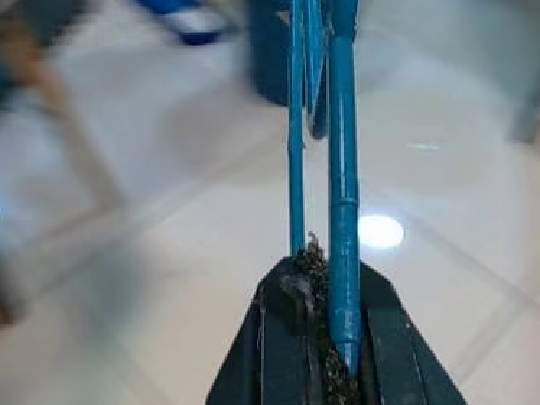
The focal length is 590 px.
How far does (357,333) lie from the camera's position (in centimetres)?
7.8

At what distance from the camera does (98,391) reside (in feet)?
2.756

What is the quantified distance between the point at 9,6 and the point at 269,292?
74.2cm

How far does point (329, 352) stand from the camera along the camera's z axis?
7.7 centimetres

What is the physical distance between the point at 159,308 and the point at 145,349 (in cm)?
7.0

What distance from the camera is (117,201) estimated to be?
1067mm

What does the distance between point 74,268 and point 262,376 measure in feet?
3.113

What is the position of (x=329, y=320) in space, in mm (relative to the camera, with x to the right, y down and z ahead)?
(8, 16, 79)

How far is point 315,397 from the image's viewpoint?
72 mm

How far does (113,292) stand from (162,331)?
109 mm

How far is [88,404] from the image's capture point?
0.829 metres

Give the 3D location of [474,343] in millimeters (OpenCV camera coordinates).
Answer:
(319, 220, 922)

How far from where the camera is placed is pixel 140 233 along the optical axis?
40.12 inches

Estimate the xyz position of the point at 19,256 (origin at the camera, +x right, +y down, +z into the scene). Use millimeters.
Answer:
(-419, 90, 971)

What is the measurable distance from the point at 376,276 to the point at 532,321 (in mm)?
973

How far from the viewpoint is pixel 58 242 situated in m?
0.996

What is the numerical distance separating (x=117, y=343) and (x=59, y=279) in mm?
155

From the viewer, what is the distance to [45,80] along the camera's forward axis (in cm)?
88.9
